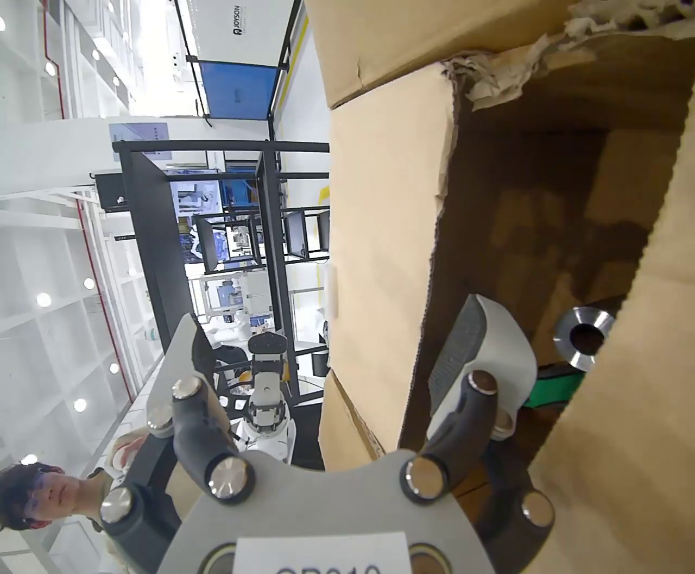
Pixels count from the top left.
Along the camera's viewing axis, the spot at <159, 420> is 2.9 inches out.
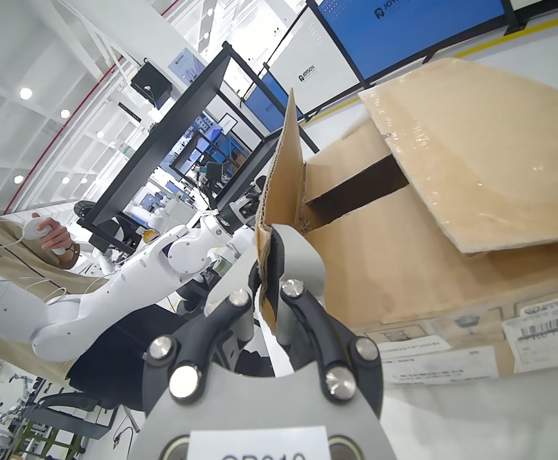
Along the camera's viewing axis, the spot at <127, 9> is 107.3 inches out.
